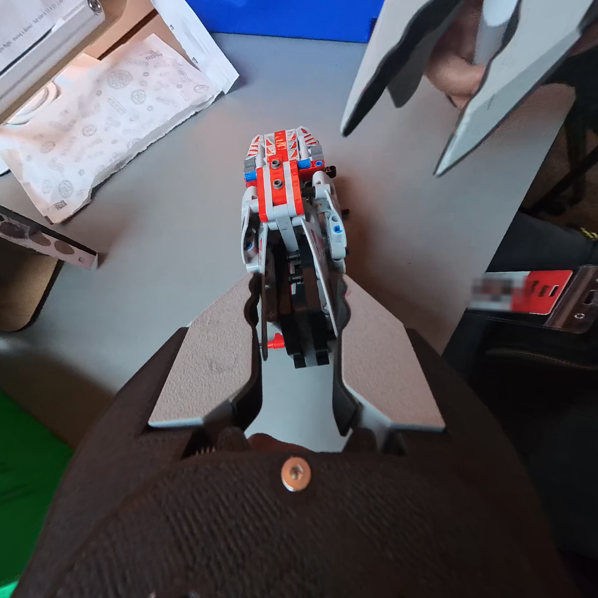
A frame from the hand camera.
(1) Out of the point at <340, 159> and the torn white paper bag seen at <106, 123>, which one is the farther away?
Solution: The torn white paper bag seen at <106, 123>
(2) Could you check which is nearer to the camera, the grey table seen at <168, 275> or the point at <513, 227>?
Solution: The grey table seen at <168, 275>
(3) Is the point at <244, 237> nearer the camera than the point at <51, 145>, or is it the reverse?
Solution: The point at <244, 237>
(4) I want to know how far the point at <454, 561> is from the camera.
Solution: 1.6 inches
